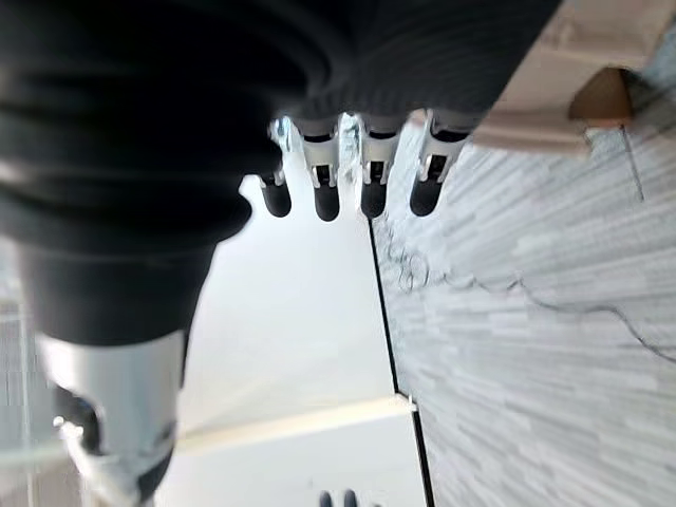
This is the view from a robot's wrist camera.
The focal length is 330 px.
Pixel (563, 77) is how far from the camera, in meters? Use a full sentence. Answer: The camera is separated from pixel (563, 77) by 0.478 m.
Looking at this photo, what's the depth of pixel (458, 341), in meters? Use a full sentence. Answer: Seen from the camera, pixel (458, 341) lies at a depth of 1.293 m.
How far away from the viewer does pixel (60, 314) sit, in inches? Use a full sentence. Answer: The camera sees pixel (60, 314) at a depth of 2.6 in.
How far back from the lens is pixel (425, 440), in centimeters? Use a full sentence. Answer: Pixel (425, 440) appears at a camera distance of 167.7 cm.
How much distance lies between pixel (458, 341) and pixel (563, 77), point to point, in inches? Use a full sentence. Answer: Pixel (458, 341) and pixel (563, 77) are 39.5 in apart.
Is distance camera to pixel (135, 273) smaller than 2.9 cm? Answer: No.
